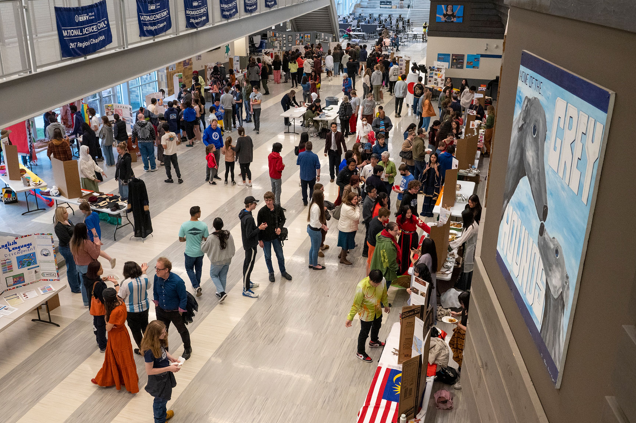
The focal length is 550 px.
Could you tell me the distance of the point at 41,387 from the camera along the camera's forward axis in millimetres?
6856

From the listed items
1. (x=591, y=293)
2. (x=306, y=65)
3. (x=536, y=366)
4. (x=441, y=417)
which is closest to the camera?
(x=591, y=293)

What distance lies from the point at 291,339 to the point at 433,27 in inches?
712

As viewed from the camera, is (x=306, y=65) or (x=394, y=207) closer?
(x=394, y=207)

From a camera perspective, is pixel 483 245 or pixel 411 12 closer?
pixel 483 245

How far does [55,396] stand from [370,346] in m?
4.02

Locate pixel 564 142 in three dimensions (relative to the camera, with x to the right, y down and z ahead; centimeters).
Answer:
(108, -30, 238)

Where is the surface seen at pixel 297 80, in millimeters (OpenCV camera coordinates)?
(-960, -6021, 25129)

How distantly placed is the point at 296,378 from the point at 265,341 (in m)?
0.89

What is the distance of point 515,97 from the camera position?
3213 mm

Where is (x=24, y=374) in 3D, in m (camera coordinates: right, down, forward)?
(-3.78, 2.10, 7.09)

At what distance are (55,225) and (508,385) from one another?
7.25 meters

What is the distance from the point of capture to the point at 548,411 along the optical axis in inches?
102

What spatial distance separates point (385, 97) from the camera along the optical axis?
23119mm

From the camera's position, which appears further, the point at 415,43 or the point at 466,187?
the point at 415,43

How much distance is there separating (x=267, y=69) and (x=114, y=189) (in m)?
12.5

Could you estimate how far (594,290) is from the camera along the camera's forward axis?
210 cm

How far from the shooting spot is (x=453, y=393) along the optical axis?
263 inches

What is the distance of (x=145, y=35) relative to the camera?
35.1ft

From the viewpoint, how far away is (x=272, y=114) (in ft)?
67.1

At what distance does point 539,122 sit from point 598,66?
0.62 m

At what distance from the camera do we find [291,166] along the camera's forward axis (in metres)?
14.7

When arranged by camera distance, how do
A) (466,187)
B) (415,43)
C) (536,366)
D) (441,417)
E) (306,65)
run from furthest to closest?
(415,43) > (306,65) > (466,187) > (441,417) > (536,366)
